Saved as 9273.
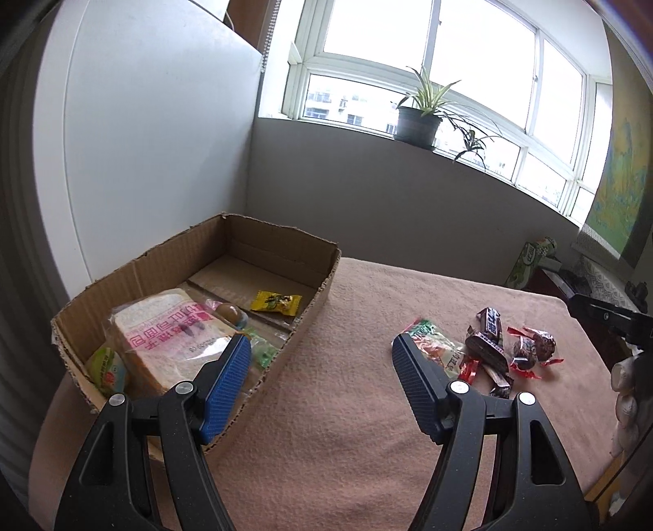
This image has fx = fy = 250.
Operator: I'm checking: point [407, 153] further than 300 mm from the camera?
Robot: Yes
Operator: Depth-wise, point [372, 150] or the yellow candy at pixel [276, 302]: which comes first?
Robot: yellow candy at pixel [276, 302]
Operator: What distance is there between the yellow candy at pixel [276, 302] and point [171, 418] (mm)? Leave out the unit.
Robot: 196
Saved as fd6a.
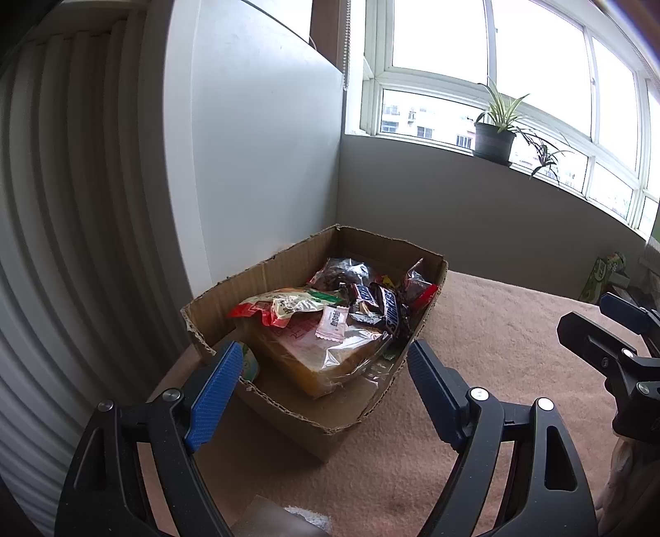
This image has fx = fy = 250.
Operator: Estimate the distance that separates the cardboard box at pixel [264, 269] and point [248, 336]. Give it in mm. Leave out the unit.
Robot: 81
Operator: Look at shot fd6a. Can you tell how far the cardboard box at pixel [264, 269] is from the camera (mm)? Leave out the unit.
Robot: 266
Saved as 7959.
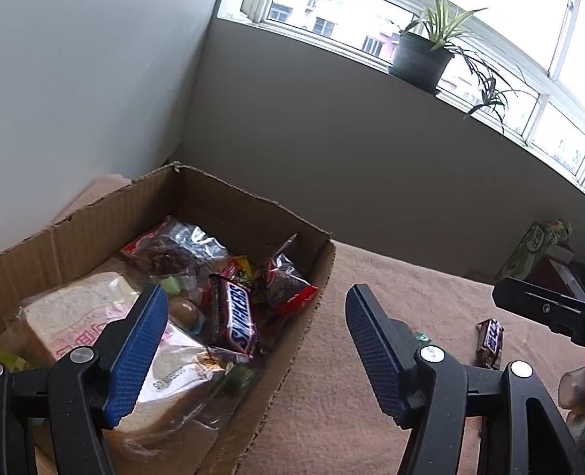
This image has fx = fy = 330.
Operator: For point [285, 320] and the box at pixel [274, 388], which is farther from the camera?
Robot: point [285, 320]
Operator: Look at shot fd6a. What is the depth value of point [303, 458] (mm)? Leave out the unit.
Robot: 148
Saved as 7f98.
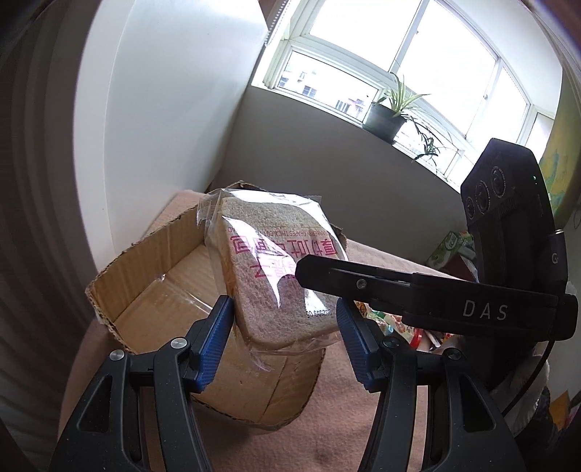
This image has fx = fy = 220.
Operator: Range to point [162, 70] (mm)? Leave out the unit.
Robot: 145
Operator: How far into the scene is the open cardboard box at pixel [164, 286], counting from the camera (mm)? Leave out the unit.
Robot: 198
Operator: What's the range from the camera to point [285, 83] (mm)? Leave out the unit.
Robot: 1185
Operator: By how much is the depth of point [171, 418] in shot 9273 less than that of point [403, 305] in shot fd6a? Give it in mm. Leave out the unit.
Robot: 211
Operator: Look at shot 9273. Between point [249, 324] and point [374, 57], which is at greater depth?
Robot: point [374, 57]
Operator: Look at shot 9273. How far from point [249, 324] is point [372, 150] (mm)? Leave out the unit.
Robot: 637
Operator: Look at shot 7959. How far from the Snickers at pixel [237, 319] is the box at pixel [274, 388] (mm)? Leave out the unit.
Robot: 65
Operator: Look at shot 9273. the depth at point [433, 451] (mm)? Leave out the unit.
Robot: 149
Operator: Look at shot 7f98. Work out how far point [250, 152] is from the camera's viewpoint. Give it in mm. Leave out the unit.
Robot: 718
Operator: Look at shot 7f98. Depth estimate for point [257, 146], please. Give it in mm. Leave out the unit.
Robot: 705
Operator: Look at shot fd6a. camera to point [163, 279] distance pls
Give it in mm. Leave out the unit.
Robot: 234
